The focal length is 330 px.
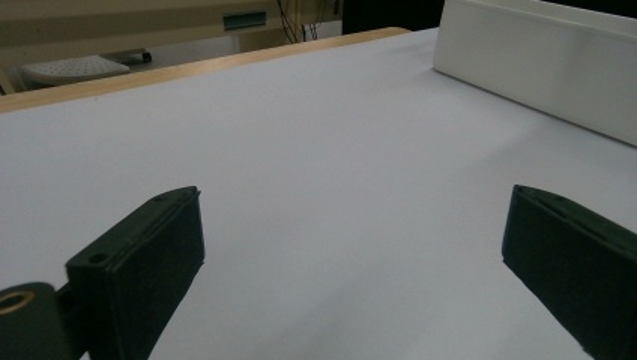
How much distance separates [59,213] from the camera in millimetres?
207

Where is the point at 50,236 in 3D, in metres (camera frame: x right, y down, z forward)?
(-0.161, 0.034, 0.193)

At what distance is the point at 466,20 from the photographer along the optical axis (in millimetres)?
388

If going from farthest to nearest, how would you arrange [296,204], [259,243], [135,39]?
[135,39], [296,204], [259,243]

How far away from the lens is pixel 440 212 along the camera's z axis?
0.766 ft

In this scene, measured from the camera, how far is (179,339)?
15.3cm

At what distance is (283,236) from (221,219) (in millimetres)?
43

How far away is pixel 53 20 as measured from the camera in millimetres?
1071

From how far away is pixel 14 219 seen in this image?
20.1 centimetres

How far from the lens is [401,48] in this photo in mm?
523

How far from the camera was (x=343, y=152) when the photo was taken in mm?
284

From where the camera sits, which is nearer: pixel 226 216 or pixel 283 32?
pixel 226 216

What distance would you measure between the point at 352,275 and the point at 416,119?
211 millimetres

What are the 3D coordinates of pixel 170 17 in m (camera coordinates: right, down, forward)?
(-0.591, -0.648, 1.287)

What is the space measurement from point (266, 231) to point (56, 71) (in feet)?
6.172

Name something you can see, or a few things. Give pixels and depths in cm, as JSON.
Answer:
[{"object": "bare white table", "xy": [316, 150], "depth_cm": 28.3}, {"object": "long white bin", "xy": [543, 68], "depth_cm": 35.0}]

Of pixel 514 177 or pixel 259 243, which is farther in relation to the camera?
pixel 514 177
